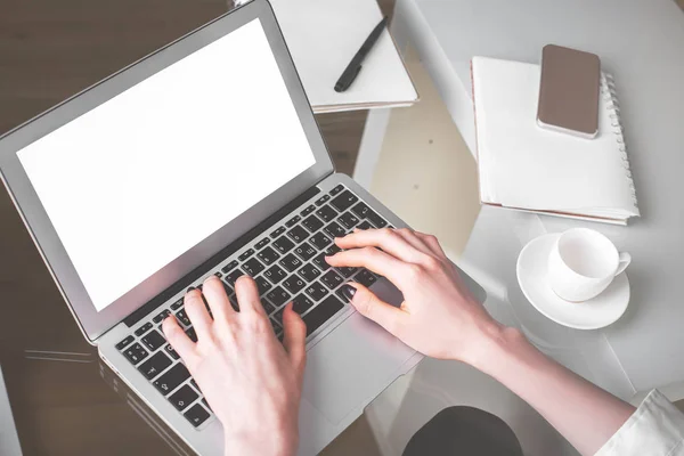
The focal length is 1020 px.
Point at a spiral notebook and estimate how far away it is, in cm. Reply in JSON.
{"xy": [546, 152], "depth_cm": 109.7}
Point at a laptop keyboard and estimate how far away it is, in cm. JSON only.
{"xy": [276, 285], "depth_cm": 101.2}
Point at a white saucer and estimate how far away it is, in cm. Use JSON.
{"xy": [561, 307], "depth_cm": 102.1}
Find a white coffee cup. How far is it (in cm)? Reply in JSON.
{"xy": [584, 265], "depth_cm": 102.5}
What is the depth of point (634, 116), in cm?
115.7
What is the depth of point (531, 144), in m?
1.102
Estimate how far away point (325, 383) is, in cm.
97.3
